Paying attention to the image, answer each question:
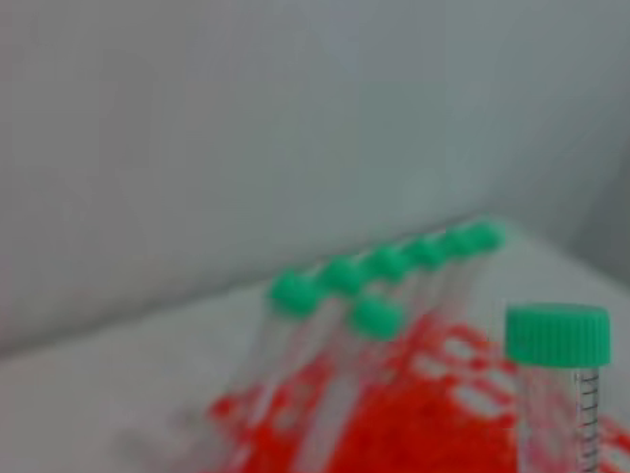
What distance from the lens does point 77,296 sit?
0.45m

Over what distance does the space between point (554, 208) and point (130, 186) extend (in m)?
0.73

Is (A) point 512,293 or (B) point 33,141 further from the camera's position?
(A) point 512,293

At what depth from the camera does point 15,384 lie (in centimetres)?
40.1

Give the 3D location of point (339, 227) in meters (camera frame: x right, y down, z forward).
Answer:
(0.018, -0.007, 0.625)

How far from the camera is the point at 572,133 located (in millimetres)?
924

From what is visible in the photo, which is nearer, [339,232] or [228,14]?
[228,14]

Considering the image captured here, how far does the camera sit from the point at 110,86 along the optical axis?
382 mm

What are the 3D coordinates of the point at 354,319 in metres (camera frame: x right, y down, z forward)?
(0.015, 0.031, 0.313)

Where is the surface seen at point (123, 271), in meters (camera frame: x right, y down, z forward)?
(-0.106, 0.020, 0.464)

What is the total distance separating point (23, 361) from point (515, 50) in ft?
1.52

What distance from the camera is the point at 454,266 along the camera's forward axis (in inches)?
17.01

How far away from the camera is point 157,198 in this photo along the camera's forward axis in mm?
451

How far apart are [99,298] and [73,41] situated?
0.16 metres

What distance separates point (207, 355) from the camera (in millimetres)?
470

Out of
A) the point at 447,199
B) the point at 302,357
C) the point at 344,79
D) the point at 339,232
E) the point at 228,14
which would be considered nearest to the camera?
the point at 302,357

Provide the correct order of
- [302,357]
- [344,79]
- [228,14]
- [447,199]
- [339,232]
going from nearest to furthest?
[302,357] < [228,14] < [344,79] < [339,232] < [447,199]

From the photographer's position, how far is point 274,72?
462mm

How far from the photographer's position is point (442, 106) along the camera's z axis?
0.64 m

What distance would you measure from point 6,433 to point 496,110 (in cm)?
50.3

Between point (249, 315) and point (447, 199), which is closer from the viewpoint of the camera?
point (249, 315)

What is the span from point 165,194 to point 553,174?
620mm

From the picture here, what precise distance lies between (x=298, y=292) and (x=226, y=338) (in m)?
0.18
